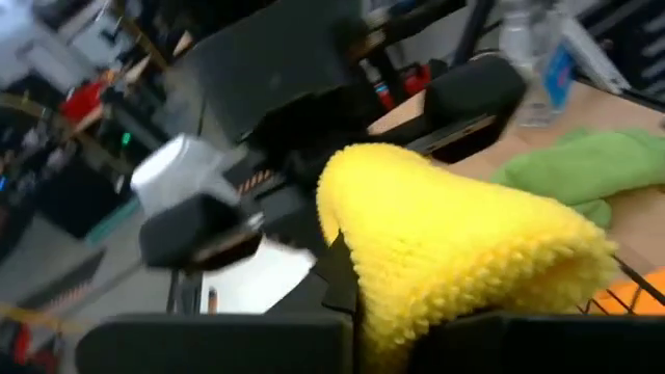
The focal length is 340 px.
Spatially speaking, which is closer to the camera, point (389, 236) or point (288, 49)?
point (389, 236)

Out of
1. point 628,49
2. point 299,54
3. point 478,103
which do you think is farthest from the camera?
point 628,49

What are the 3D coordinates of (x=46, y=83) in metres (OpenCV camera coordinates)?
(-3.590, -1.331, 4.139)

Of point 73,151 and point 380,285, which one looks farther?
point 73,151

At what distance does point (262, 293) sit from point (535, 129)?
0.47 metres

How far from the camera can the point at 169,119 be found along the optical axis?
452.7cm

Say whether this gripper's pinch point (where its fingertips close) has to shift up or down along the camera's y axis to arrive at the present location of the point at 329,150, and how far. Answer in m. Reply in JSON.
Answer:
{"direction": "up", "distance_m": 0.037}

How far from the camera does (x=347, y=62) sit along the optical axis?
10.9 cm

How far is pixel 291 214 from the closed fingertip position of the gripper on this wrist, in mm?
51

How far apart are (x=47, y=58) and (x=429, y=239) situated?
5656mm

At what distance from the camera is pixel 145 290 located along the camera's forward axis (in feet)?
8.43

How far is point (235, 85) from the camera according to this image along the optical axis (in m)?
0.11

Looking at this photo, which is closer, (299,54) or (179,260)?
(299,54)

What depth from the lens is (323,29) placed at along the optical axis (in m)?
0.11

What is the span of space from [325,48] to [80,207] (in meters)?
4.86

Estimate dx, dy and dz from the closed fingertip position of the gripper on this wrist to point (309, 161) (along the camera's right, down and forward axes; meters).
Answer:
(-0.022, -0.032, 0.042)

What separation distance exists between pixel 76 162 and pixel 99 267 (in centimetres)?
132.3

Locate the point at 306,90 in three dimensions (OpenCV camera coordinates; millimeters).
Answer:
(-9, -32, 109)

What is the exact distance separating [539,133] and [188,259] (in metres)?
0.51

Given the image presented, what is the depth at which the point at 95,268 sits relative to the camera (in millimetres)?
3340

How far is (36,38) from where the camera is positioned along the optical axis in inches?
158.93

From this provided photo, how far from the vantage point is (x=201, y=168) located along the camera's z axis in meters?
2.24

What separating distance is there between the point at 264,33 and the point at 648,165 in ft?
1.37

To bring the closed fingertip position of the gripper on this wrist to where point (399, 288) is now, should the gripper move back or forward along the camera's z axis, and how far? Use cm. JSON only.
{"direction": "back", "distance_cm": 4.7}

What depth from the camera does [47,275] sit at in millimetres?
3882

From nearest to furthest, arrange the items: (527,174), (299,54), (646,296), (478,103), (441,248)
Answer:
(441,248), (299,54), (478,103), (646,296), (527,174)

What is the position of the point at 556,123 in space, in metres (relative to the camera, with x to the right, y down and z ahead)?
(0.321, -0.098, 0.484)
